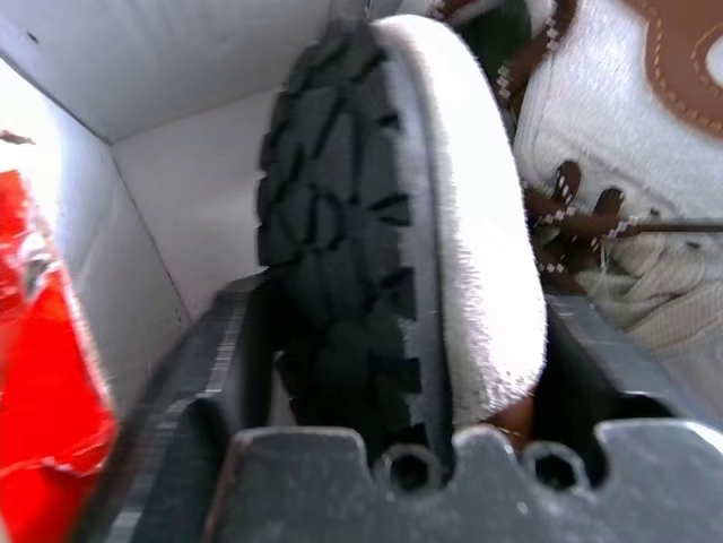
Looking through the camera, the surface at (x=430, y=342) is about 0.061 metres away.
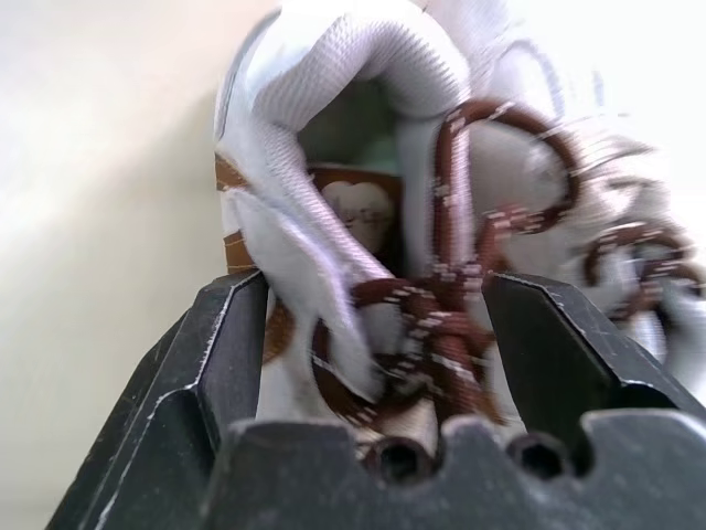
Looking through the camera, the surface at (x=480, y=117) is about 0.087 metres away.
